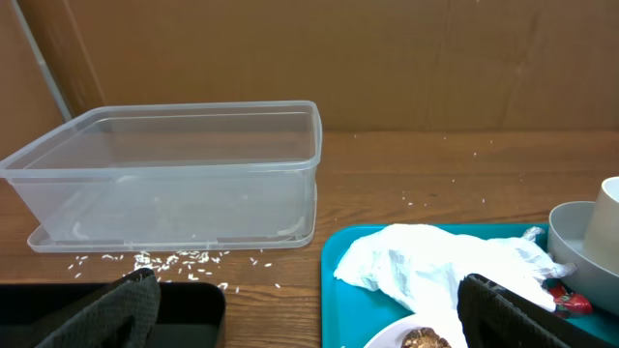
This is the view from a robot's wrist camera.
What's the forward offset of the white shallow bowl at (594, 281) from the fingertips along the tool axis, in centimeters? 11.8cm
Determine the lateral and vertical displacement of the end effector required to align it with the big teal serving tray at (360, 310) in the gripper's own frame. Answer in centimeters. 4.3cm to the right / 15.1cm down
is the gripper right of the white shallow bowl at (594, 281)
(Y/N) N
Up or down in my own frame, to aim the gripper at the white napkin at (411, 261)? Down
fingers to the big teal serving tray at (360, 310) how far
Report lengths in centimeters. 19.7cm
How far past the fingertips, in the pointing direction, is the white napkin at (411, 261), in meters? 0.134m
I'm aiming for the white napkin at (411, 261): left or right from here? Right
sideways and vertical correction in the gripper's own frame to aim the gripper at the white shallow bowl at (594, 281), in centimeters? 22.9cm to the right / 11.6cm down
